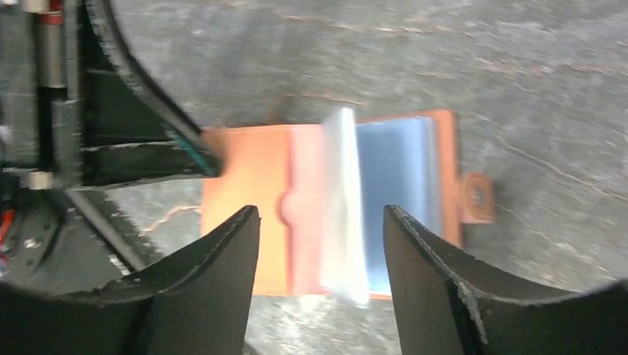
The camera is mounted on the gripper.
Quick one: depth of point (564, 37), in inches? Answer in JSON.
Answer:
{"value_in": 7.3}
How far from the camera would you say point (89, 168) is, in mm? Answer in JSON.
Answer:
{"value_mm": 203}
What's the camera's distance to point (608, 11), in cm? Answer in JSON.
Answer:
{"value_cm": 17.8}
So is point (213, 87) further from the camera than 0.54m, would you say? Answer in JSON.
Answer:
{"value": false}
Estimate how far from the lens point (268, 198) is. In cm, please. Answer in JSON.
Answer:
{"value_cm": 23.8}
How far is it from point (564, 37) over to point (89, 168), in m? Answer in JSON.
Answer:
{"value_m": 0.253}
